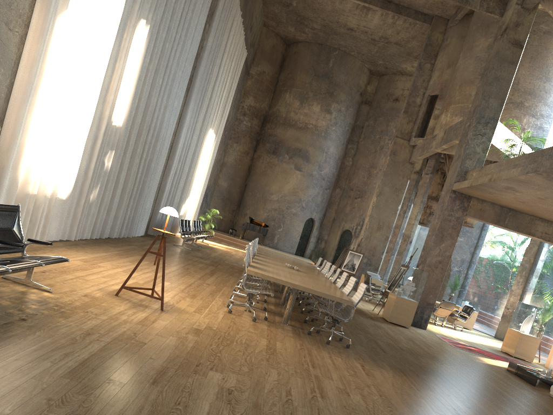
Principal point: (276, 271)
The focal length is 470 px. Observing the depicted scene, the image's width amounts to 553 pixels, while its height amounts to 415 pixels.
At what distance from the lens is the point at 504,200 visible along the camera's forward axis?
1208cm

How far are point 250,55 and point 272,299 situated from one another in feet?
60.7

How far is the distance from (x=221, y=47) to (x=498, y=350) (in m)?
13.2

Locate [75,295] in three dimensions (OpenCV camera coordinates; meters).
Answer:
(-2.33, 0.27, 5.49)

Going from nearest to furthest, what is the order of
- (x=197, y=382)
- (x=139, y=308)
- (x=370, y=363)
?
(x=197, y=382) → (x=139, y=308) → (x=370, y=363)

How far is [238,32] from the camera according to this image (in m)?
18.4

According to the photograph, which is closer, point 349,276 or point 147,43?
point 147,43

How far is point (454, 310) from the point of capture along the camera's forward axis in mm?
16652

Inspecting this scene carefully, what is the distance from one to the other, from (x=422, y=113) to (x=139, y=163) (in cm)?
1265

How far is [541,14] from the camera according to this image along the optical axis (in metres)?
15.1

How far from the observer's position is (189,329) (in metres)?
5.58

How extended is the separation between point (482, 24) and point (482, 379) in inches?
532

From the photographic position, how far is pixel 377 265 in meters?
20.0

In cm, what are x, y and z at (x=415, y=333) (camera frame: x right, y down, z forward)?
(341, 153, 1170)

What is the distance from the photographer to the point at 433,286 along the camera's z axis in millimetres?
13057

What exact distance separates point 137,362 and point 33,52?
4.45m

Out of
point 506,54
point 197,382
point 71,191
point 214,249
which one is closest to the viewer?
point 197,382

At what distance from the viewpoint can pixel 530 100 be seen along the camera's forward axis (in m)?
15.3

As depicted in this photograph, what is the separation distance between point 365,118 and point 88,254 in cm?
2276

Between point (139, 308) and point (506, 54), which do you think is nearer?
point (139, 308)

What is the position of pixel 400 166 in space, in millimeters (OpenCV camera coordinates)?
(5122, -4359, 19613)

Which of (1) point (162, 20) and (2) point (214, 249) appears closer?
(1) point (162, 20)

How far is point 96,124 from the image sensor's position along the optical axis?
8.33 meters
